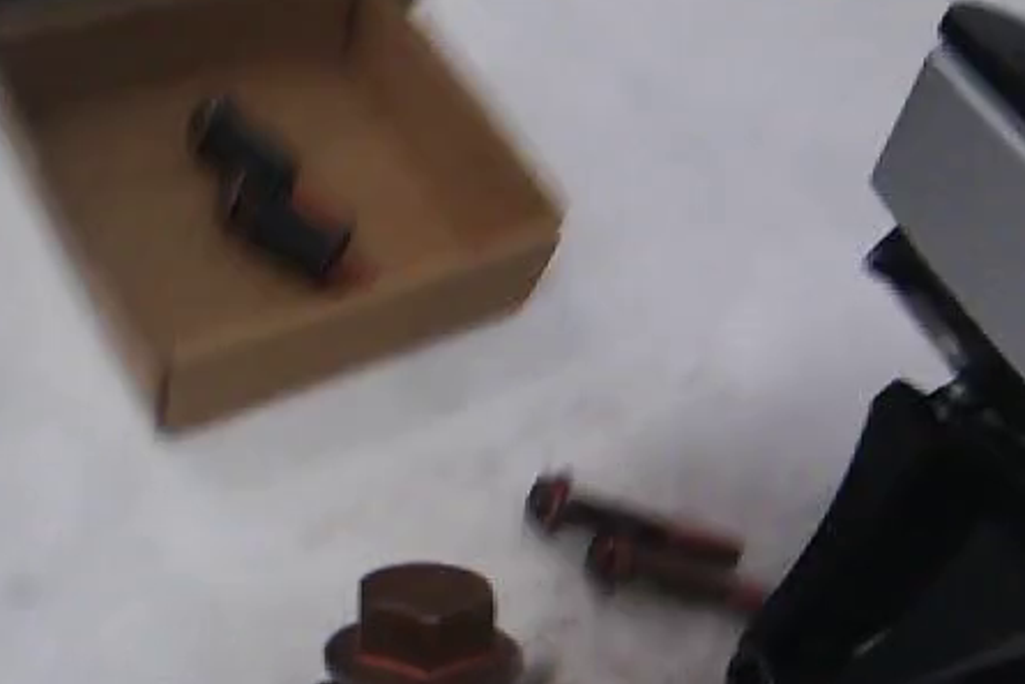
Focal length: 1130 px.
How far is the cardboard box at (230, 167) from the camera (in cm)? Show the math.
Actual size ≈ 16.1 cm
Edges: (59, 231), (459, 84)
Size in the image = sqrt((459 - 59)^2 + (231 - 84)^2) = 426 px
Distance from the camera = focal length * actual size / size in the image = 1130 * 16.1 / 426 = 42.7 cm
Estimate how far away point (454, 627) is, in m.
0.106
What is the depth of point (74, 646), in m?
0.311
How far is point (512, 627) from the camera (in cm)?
34.0
